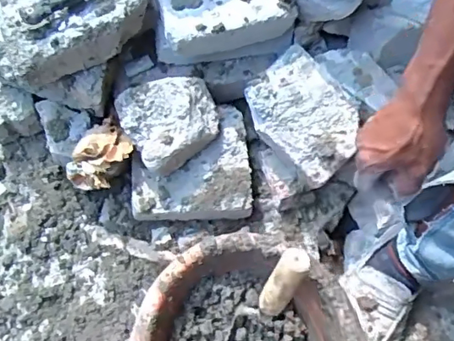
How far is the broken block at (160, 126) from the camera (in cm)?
85.0
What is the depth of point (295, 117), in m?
0.815
